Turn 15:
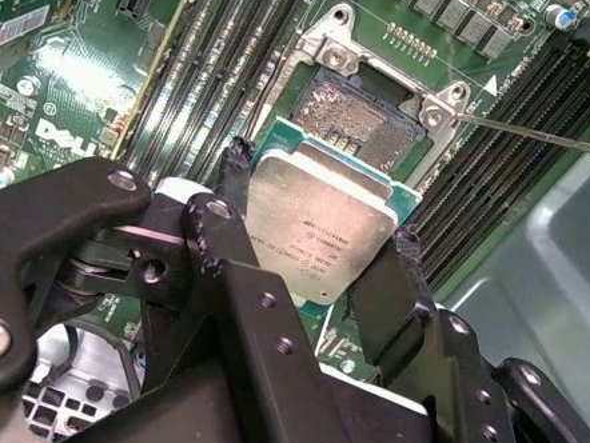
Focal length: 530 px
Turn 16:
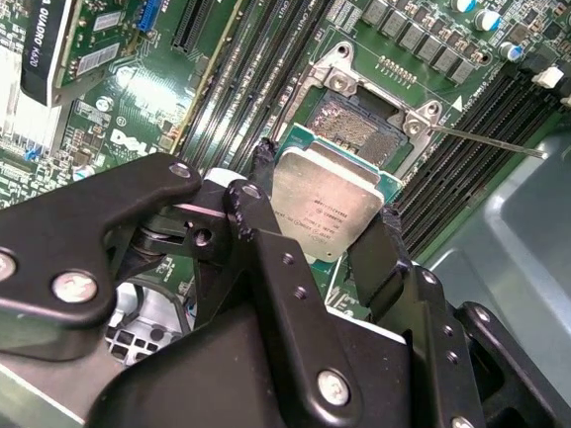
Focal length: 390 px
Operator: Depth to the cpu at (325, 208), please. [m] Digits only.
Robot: 0.152
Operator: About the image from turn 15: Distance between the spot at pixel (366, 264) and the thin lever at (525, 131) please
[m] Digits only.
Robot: 0.077
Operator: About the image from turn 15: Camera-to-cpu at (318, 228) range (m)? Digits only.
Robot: 0.150
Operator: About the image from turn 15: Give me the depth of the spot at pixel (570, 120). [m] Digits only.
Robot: 0.220
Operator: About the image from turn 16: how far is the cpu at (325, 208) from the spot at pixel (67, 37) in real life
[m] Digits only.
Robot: 0.103
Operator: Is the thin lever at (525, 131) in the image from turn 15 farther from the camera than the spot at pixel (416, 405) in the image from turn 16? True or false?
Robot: true
